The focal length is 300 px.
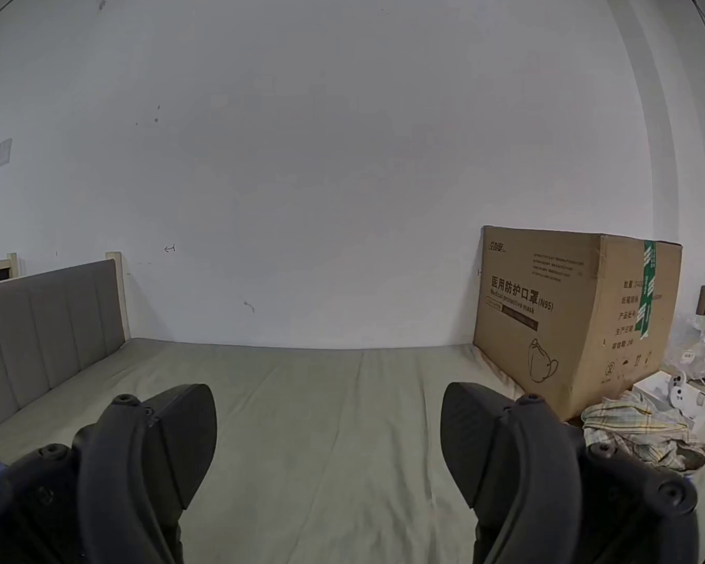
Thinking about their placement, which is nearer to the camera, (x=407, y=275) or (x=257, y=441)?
(x=257, y=441)

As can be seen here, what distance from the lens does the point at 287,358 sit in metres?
1.025

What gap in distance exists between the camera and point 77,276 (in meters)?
0.712

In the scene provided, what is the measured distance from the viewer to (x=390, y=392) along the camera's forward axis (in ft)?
2.722

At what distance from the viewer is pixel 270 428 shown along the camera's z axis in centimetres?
63.4

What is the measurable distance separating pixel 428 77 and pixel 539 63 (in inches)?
25.59

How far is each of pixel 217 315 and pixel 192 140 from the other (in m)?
0.703

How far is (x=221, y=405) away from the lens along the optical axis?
0.696 m

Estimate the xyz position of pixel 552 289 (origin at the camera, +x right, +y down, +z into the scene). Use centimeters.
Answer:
(56.8, 3.1, 71.9)

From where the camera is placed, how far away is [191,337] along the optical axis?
108.8 cm

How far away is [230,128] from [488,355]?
51.90 inches

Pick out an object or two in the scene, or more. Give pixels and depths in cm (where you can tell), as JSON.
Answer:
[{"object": "box", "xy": [575, 322], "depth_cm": 62.3}, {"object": "crumpled checked cloth", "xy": [632, 420]}]

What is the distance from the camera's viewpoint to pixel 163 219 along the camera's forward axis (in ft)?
3.225

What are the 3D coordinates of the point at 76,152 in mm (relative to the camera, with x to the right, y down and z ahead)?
(-1258, -577, 855)

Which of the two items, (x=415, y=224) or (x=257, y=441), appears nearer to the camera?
(x=257, y=441)

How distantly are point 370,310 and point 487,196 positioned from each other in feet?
2.168

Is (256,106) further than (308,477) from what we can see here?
Yes

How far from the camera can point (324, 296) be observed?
1.110 m
